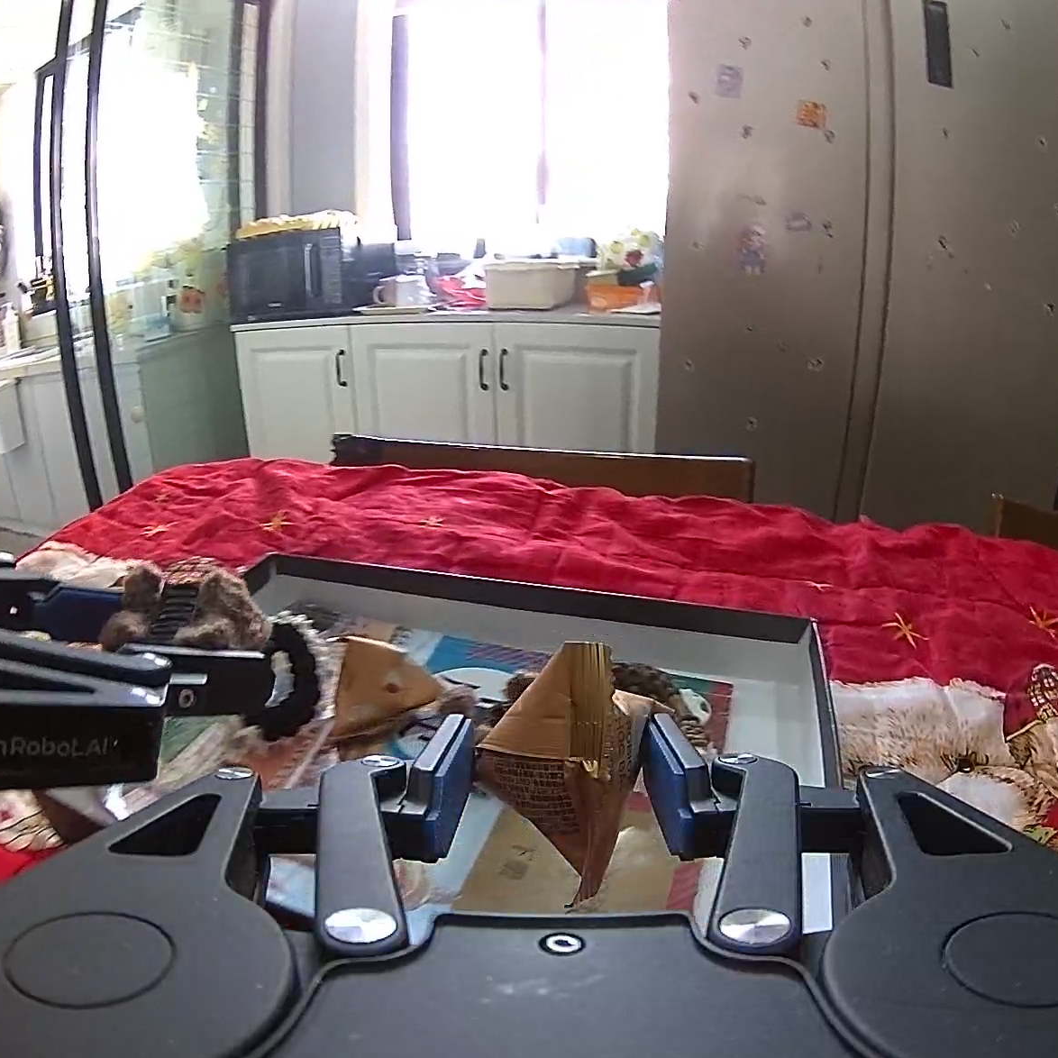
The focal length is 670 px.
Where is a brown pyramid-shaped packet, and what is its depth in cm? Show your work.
Position in the image: (562, 758)
Edge pixels: (525, 817), (654, 703)
Apparent size = √((654 − 525)² + (817 − 703)²) = 172 px
True size ≈ 3.4 cm
Distance = focal length × true size / apparent size = 670 × 3.4 / 172 = 13.2 cm
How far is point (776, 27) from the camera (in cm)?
90.7
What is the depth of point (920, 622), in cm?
38.4
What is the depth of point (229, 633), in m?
0.179
